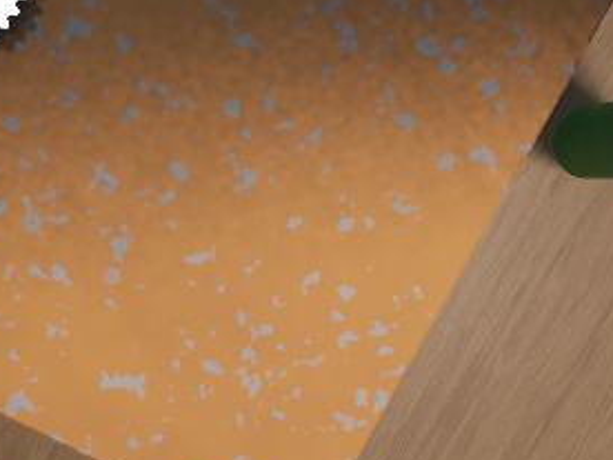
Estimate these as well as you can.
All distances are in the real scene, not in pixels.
The distance separating point (x=145, y=314) and point (x=105, y=250) is roughly 0.033 meters.
Seen from the camera, point (x=145, y=314) lies at a depth of 0.391 meters.
The depth of point (x=74, y=421) is 0.390 meters.
From the viewpoint of this photo, point (x=47, y=256) is 0.386 meters away.
In terms of distance to the camera, between point (x=503, y=281) and point (x=105, y=250) the larger belongs to point (x=503, y=281).
From the look of it, point (x=218, y=403) is 0.397 meters from the camera.
